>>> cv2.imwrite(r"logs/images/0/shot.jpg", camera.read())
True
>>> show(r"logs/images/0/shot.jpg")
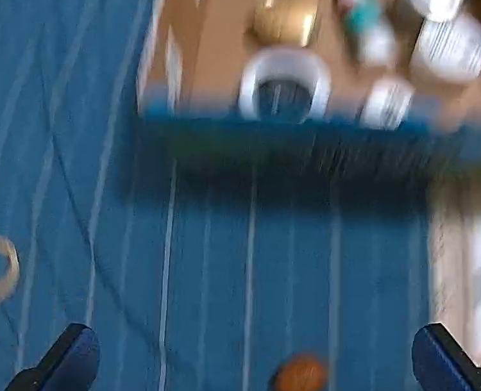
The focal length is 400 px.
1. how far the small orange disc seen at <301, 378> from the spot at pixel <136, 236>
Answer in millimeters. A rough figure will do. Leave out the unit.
177
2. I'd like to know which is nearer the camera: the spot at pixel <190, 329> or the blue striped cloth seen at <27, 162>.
spot at pixel <190, 329>
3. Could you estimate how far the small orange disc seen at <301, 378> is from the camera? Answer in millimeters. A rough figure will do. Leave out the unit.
273
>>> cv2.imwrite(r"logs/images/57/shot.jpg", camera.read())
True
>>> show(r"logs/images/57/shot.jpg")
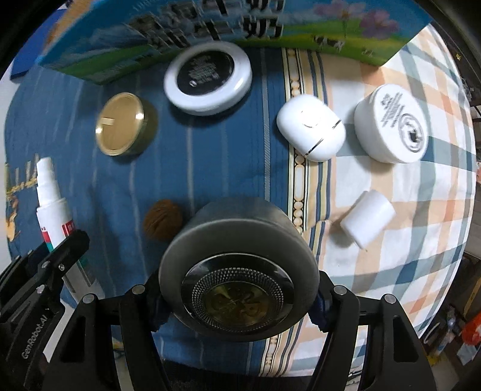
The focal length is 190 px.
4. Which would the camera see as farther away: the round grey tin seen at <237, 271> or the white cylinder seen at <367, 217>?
white cylinder
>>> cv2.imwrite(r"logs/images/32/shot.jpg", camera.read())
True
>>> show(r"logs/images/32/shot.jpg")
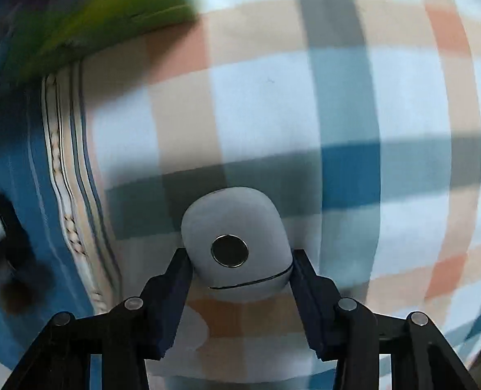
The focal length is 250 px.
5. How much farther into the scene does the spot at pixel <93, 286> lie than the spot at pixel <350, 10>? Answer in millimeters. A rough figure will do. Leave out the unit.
55
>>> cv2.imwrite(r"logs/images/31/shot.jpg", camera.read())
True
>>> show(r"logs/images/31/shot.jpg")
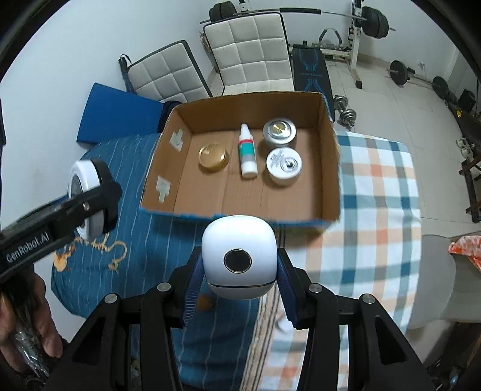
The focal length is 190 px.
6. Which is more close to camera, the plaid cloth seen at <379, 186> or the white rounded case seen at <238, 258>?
white rounded case
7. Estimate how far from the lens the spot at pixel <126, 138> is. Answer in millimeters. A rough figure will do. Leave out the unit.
546
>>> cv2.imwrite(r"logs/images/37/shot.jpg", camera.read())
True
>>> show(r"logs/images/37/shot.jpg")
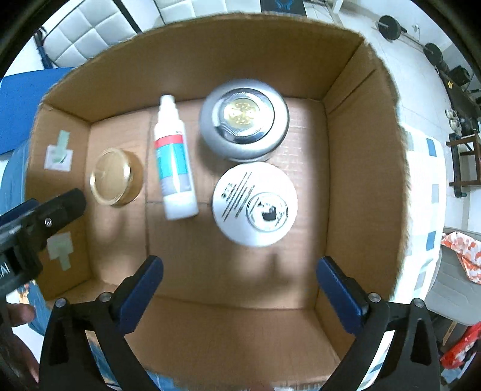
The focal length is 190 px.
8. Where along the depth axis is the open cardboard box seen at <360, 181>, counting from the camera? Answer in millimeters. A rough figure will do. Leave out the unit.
120
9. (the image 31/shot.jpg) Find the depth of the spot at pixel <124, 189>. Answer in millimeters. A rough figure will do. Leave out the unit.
486
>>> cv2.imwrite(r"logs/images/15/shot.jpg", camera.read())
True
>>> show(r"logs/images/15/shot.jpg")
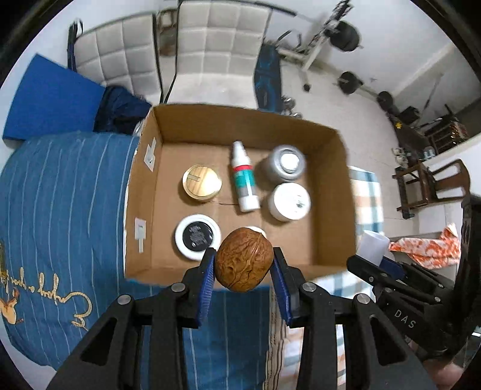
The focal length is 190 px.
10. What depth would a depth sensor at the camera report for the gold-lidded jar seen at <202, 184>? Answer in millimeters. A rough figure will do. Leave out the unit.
302
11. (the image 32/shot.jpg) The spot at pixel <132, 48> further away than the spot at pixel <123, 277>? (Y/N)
N
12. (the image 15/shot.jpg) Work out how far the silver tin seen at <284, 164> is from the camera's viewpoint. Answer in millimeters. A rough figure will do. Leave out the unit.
312
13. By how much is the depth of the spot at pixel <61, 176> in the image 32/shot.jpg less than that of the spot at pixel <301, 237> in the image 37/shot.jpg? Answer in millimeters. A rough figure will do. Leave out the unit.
56
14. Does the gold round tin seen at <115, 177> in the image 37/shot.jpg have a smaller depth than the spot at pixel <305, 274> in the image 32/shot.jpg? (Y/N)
N
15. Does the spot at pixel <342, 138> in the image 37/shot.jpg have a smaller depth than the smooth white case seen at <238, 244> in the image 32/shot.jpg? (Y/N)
N
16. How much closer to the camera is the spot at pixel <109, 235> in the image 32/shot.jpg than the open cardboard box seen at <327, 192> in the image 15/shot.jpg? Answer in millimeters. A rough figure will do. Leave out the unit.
205
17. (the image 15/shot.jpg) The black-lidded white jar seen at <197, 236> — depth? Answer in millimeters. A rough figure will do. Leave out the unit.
284
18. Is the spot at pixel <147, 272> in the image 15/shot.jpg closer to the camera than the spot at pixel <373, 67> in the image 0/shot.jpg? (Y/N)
Y
